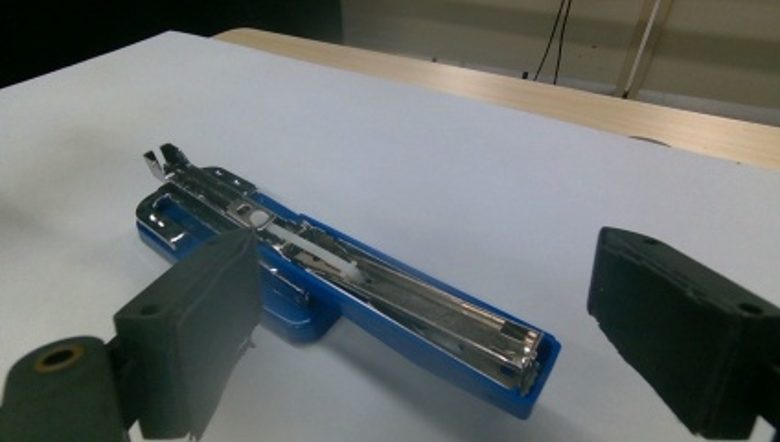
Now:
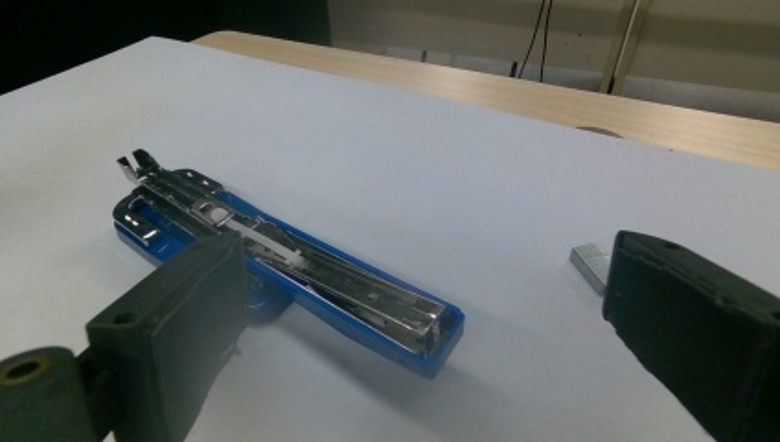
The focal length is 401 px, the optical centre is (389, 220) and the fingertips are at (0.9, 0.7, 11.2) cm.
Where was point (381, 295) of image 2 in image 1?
[459, 317]
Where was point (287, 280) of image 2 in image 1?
[344, 295]
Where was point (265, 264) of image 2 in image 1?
[318, 276]
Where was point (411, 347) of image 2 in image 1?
[502, 381]
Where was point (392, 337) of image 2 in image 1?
[477, 368]
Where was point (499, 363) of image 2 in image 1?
[582, 398]
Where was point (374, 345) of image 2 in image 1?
[451, 375]
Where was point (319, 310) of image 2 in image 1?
[382, 330]
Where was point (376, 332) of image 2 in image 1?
[456, 360]
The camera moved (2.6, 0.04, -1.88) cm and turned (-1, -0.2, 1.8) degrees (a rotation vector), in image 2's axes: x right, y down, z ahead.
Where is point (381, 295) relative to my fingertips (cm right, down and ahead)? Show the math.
Match in image 1: (459, 317)
Lens distortion: small
Corrected for the turn = (459, 317) rotated by (1, 0.2, -1.8) degrees = (463, 307)
Disparity in x = 463 - 381 = 82 px
Pixels from centre = 463 - 389 = 74 px
Depth = (focal length * move right - pixels from centre * move ahead) / disparity = (401 * 2.6 - 74 * (-1.88)) / 82 = (1042.6 - (-139.12)) / 82 = 1181.72 / 82 = 14.4 cm
Right of the camera = (x - centre x) * depth / focal length = (381 - 389) * 14.4 / 401 = -0.3 cm
Down from the camera = (y - centre y) * depth / focal length = (295 - 220) * 14.4 / 401 = 2.7 cm
From the fingertips = (right, down, depth) - fingertips = (-0.3, 2.7, 14.4) - (0.9, 0.7, 11.2) = (-1.2, 2.0, 3.2) cm
Between the fingers? no
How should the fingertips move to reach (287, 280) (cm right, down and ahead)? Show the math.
Match in image 1: (344, 295)
Lens distortion: small
Corrected for the turn = (344, 295) rotated by (1, 0.2, -1.8) degrees = (348, 289)
Disparity in x = 348 - 287 = 61 px
Pixels from centre = 348 - 389 = -41 px
Depth = (focal length * move right - pixels from centre * move ahead) / disparity = (401 * 2.6 - (-41) * (-1.88)) / 61 = (1042.6 - 77.08) / 61 = 965.52 / 61 = 15.8 cm
Right of the camera = (x - centre x) * depth / focal length = (287 - 389) * 15.8 / 401 = -4.0 cm
Down from the camera = (y - centre y) * depth / focal length = (280 - 220) * 15.8 / 401 = 2.4 cm
From the fingertips = (right, down, depth) - fingertips = (-4.0, 2.4, 15.8) - (0.9, 0.7, 11.2) = (-4.9, 1.7, 4.6) cm
Between the fingers? no
